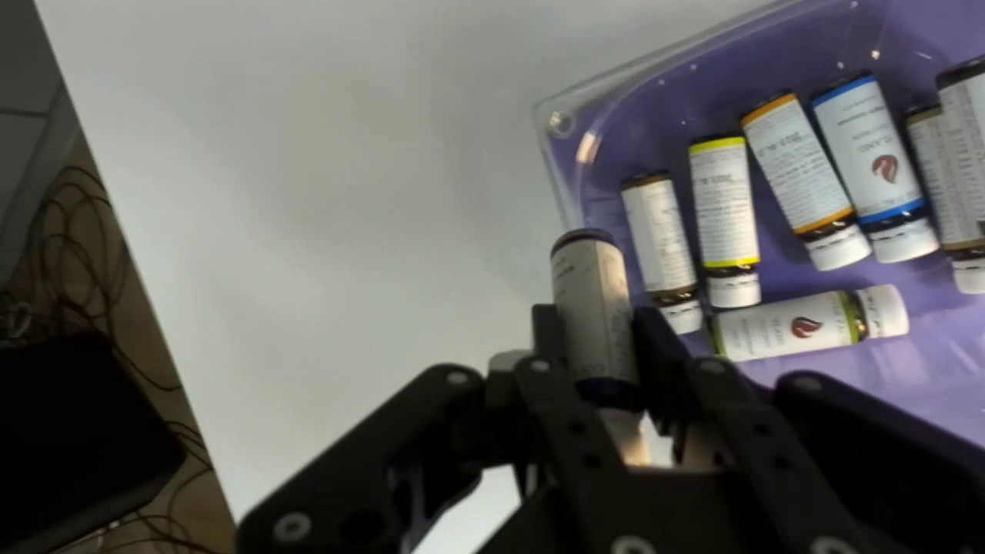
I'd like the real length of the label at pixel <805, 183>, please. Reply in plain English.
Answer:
2 inches end to end.
